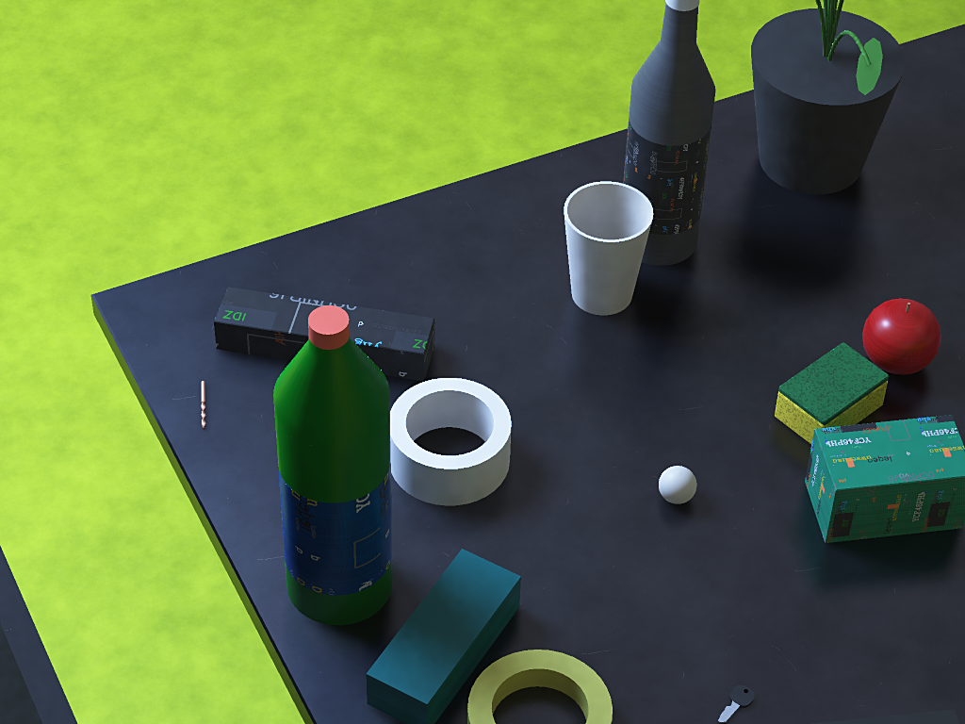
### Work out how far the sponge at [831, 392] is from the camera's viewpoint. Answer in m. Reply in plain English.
2.00 metres.

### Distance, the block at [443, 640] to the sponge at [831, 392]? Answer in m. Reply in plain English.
Approximately 0.44 metres.

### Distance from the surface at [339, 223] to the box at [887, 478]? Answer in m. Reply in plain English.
Approximately 0.61 metres.

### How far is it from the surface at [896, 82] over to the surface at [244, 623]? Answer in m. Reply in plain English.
Estimated: 1.27 metres.

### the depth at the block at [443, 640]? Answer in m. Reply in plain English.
Its depth is about 1.81 metres.

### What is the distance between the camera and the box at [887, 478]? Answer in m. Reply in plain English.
Close to 1.90 metres.

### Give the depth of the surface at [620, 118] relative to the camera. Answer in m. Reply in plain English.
Somewhere near 3.75 metres.

